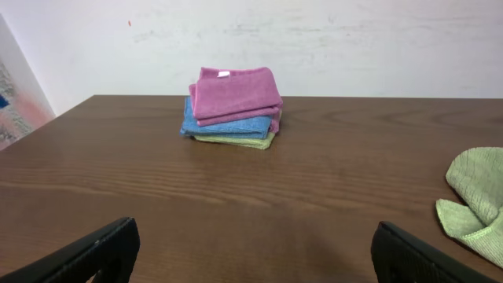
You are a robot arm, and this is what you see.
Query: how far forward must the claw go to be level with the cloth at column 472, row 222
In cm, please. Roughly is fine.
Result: Around 14 cm to go.
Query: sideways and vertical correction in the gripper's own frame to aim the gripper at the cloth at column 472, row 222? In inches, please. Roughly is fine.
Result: Move 10 in to the right and 5 in down.
